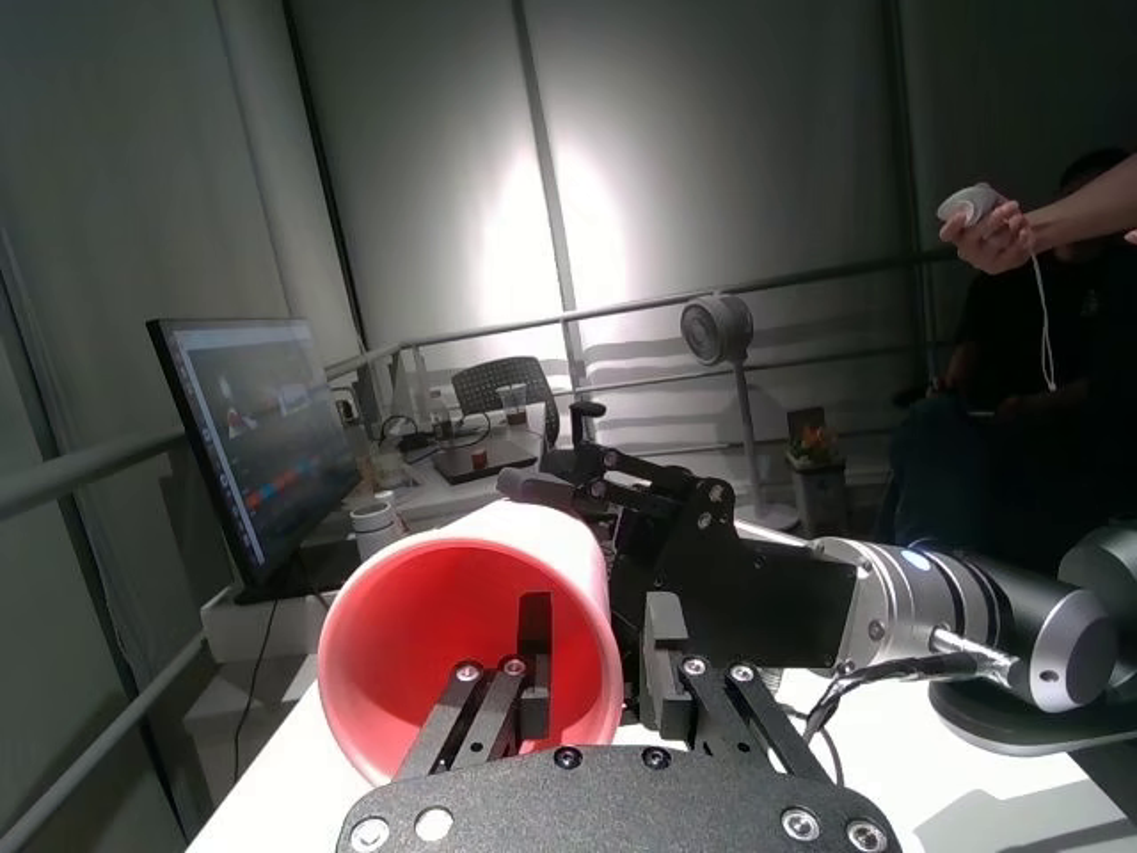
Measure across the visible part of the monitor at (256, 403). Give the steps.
Actual size: about 35.6 cm
Opposite edges: (225, 320), (306, 535)
Size in the image = sqrt((306 - 225)^2 + (535 - 320)^2) = 230 px
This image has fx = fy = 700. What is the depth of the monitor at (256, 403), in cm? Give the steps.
Distance from the camera = focal length * actual size / size in the image = 700 * 35.6 / 230 = 108.3 cm
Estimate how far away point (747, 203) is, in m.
3.001
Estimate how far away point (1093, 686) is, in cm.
30.4
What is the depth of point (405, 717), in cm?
17.9
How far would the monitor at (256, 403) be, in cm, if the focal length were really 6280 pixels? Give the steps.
Distance from the camera = focal length * actual size / size in the image = 6280 * 35.6 / 230 = 972.0 cm
